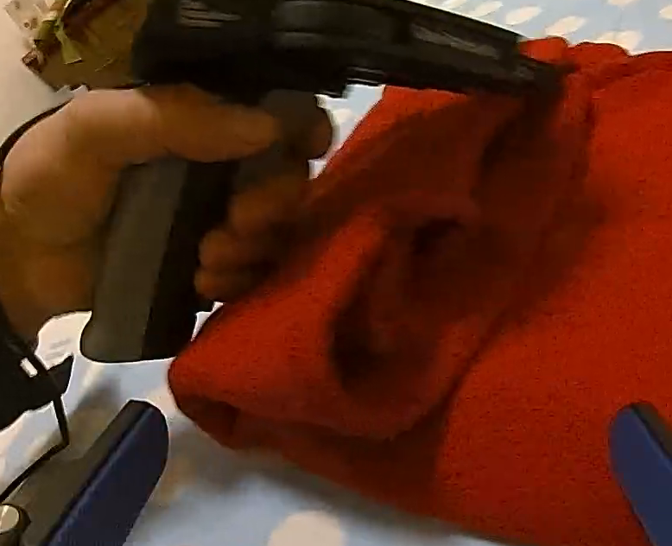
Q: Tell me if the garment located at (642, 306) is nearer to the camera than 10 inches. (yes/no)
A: Yes
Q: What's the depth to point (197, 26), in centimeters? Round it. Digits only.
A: 13
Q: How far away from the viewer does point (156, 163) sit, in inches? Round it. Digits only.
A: 6
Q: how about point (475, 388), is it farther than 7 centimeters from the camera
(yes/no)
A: Yes
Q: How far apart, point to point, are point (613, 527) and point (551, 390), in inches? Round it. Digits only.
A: 2
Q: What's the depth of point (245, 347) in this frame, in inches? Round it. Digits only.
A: 6
